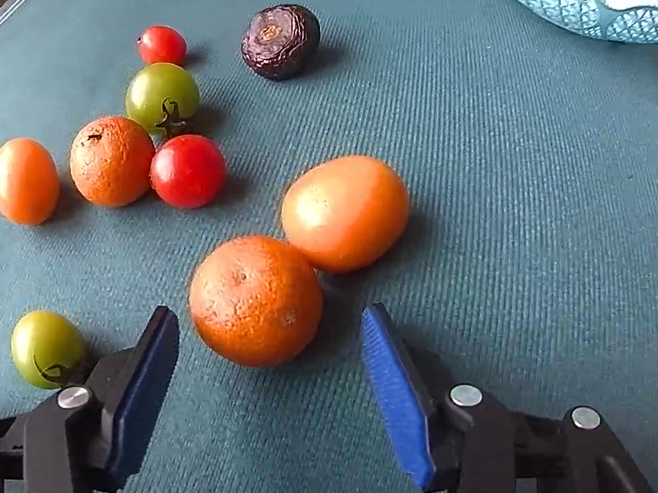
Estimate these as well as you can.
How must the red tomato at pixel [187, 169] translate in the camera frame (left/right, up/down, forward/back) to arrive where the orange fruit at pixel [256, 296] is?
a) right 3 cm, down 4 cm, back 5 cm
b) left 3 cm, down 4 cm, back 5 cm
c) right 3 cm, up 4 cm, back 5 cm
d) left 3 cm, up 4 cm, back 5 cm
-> a) right 3 cm, down 4 cm, back 5 cm
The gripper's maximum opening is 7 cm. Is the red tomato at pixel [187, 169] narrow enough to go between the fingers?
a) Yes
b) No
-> a) Yes
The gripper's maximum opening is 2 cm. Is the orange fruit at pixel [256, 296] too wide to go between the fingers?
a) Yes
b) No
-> a) Yes
